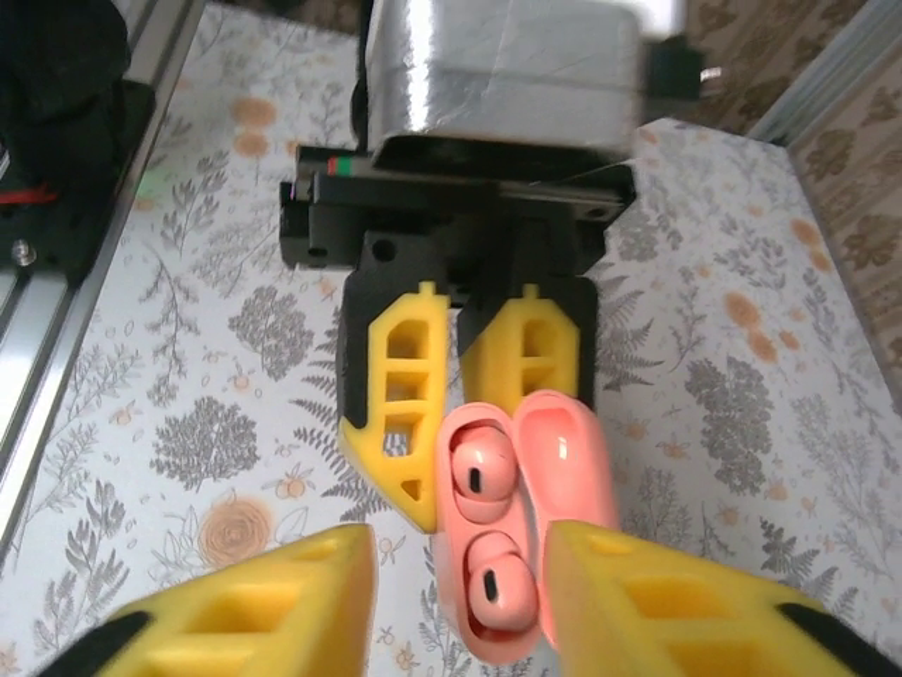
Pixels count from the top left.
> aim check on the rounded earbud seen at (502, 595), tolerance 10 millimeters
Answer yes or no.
No.
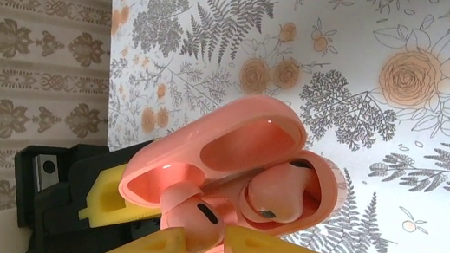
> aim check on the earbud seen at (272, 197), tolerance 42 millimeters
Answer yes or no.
Yes.
